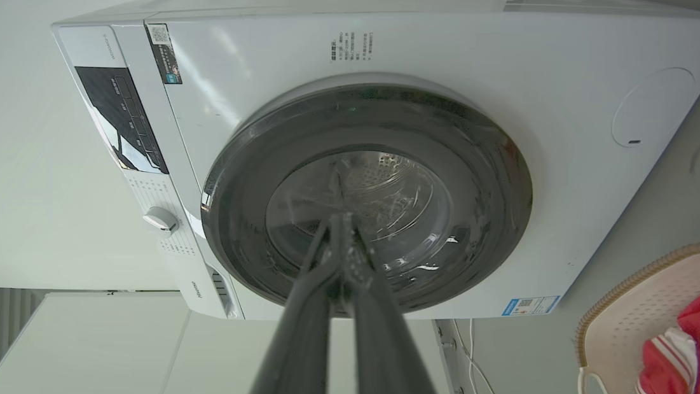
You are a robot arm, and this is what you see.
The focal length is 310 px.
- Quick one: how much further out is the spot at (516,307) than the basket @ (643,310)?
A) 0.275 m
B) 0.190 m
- A
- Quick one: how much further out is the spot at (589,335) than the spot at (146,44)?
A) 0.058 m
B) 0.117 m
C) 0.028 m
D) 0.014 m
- B
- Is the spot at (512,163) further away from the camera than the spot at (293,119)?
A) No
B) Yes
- B
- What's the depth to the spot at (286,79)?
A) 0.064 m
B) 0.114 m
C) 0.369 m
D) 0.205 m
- C
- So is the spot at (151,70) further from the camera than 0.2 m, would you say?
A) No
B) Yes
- B
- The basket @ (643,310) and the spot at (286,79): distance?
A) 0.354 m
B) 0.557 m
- B
